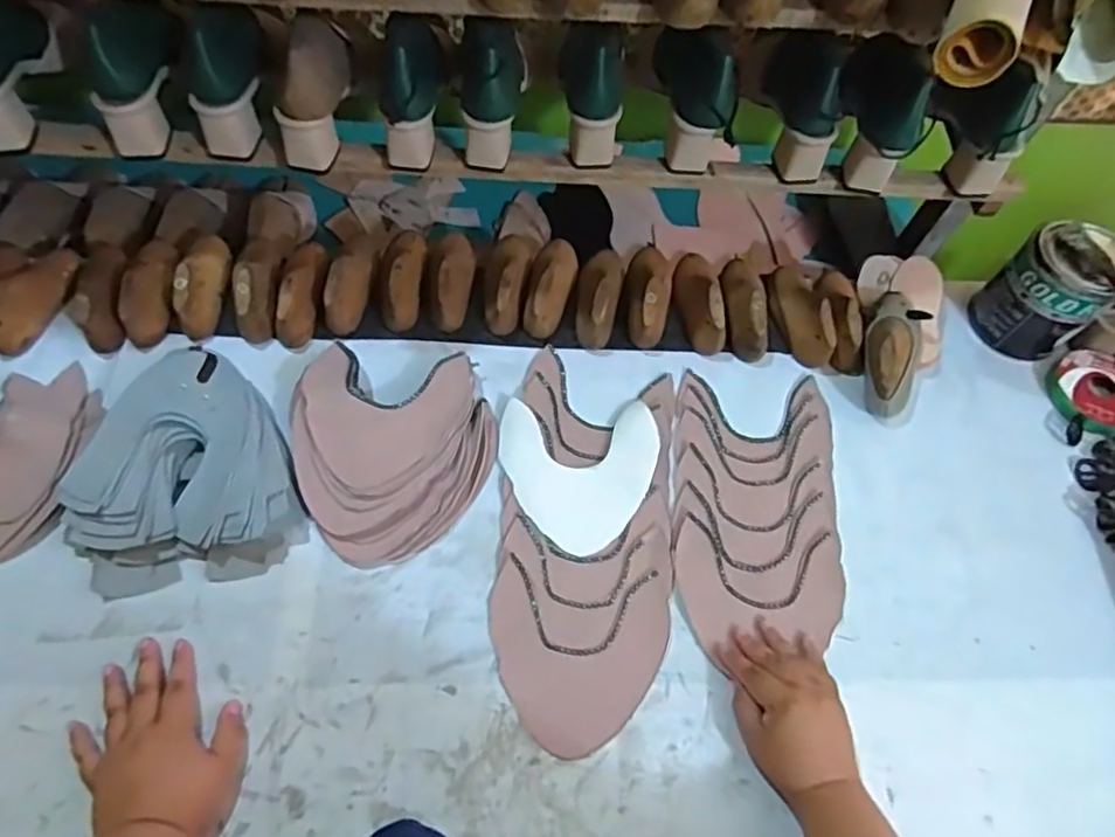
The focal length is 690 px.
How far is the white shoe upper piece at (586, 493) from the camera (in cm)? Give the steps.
Edges: (497, 457), (659, 457)
True size ≈ 16.6 cm
Size in the image = 659 − 497 = 162 px
Depth = focal length × true size ÷ size in the image = 690 × 16.6 ÷ 162 = 70.7 cm
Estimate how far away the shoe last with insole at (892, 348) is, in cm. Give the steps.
Edges: (894, 291), (887, 420)
True size ≈ 14.4 cm
Size in the image = √((894 − 887)² + (420 − 291)²) = 129 px
Depth = focal length × true size ÷ size in the image = 690 × 14.4 ÷ 129 = 77.0 cm
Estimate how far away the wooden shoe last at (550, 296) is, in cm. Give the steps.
Edges: (565, 241), (531, 336)
True size ≈ 11.8 cm
Size in the image = √((565 − 531)² + (336 − 241)²) = 101 px
Depth = focal length × true size ÷ size in the image = 690 × 11.8 ÷ 101 = 80.6 cm
